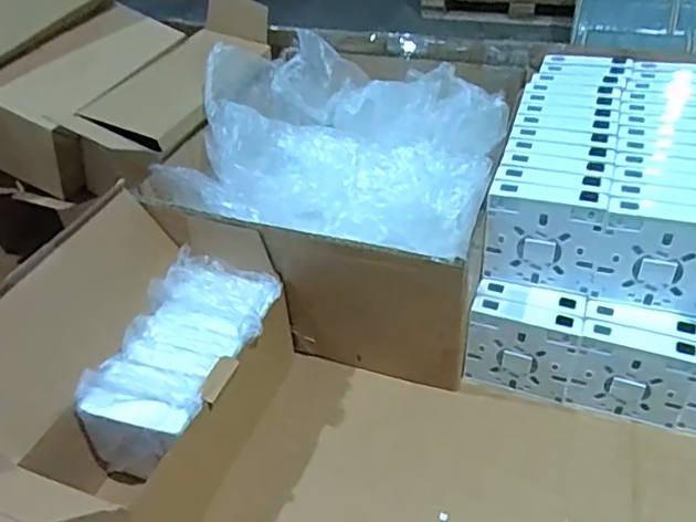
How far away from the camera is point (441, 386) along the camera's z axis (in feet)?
1.80

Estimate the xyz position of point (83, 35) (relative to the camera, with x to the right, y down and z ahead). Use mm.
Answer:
(-292, -248, 676)

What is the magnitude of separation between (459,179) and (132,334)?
0.29m

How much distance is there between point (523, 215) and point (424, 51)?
0.30m

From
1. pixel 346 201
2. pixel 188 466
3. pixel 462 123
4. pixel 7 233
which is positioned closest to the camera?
pixel 188 466

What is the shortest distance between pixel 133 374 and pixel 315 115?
1.116 feet

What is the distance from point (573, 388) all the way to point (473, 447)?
0.10 meters

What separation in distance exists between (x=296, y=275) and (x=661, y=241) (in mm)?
284

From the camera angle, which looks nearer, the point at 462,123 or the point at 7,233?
the point at 462,123

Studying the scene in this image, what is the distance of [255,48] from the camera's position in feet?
2.27

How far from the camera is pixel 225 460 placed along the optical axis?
1.629 feet

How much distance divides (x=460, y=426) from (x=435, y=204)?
185 millimetres

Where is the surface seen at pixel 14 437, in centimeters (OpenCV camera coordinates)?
(-27.3, 14.4, 50.3)

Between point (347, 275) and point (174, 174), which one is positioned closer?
point (347, 275)

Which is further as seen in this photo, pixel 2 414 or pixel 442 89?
pixel 442 89

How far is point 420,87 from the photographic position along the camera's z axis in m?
0.66

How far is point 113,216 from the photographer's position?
0.52 m

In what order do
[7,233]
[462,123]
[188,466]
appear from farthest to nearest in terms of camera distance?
[7,233] > [462,123] > [188,466]

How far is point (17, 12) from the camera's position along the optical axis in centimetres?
64.9

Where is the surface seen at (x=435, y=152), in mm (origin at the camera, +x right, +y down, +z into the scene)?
(78, -97, 546)

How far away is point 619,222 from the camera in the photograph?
0.45 metres

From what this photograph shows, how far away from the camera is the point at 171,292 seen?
0.52m

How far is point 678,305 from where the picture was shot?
0.48 m
